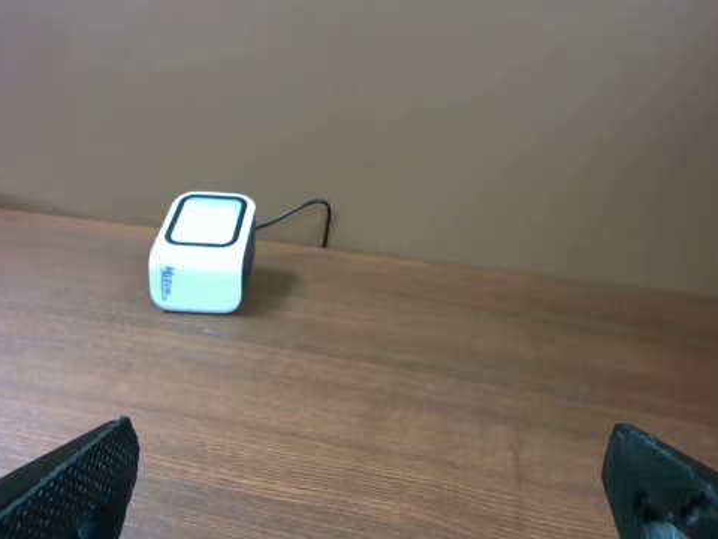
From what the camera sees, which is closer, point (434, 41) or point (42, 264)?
point (434, 41)

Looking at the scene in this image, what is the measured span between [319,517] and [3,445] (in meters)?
0.22

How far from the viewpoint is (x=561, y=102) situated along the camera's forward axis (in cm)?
53.3

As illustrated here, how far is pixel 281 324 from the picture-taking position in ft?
1.57

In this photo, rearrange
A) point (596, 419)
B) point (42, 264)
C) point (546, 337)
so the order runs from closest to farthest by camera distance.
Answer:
point (596, 419)
point (546, 337)
point (42, 264)

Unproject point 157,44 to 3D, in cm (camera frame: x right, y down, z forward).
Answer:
(-23.8, -26.7, 57.7)

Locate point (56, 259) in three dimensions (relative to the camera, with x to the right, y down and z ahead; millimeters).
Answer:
(-353, -11, 572)

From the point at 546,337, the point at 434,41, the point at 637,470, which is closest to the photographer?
the point at 637,470

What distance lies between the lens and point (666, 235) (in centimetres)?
57.8

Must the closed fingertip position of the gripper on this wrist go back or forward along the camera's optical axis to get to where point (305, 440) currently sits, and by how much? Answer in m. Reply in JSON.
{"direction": "forward", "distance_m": 0.250}

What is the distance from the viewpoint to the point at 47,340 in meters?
0.43

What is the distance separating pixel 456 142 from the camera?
1.870ft

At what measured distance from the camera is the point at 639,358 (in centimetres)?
46.6

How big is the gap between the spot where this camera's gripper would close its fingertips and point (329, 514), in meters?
0.23

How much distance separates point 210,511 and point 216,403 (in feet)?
0.31

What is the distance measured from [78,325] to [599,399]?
0.47 m

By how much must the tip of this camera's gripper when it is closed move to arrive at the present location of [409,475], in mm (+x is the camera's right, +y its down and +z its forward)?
(32, 103, 228)

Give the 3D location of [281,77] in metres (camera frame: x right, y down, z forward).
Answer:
(-0.090, -0.226, 0.570)

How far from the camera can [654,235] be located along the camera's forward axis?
0.58 metres

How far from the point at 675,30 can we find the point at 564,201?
0.667ft

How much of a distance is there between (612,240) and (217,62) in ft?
1.72

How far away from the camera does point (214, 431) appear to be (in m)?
0.35

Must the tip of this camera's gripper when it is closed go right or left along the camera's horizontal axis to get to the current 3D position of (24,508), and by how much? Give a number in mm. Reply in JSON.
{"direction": "left", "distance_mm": 47}

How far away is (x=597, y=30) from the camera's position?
0.50m

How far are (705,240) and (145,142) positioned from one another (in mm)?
710

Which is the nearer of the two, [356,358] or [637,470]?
[637,470]
